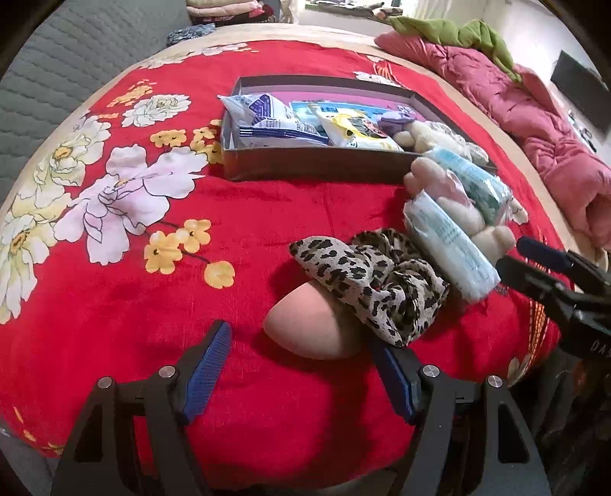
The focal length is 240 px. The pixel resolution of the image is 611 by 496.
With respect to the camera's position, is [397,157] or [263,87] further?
[263,87]

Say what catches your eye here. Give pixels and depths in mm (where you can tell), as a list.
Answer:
- shallow grey box [305,163]: 171 mm
- pink makeup sponge [309,324]: 103 mm
- red floral blanket [114,305]: 117 mm
- leopard scrunchie [374,282]: 99 mm
- pink quilt [535,126]

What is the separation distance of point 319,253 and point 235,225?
2.72 inches

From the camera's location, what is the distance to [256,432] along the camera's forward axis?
99 millimetres

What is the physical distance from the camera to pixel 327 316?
10.3cm

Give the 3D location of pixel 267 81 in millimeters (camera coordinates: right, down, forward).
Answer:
(-51, -273, 276)

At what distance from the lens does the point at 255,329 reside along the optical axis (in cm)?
12.5

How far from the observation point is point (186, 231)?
14.1cm

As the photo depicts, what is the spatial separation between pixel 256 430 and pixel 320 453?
0.125 feet

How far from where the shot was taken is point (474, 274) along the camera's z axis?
4.19 inches

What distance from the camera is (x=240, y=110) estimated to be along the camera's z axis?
0.607 ft

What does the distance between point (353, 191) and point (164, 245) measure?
0.484 feet

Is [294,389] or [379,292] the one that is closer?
[379,292]

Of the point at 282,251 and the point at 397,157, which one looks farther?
the point at 397,157

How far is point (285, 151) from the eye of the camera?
16.0cm

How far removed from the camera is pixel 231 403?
0.104 metres

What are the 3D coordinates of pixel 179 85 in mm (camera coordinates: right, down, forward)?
(-207, -300, 276)

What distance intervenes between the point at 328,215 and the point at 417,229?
66 millimetres
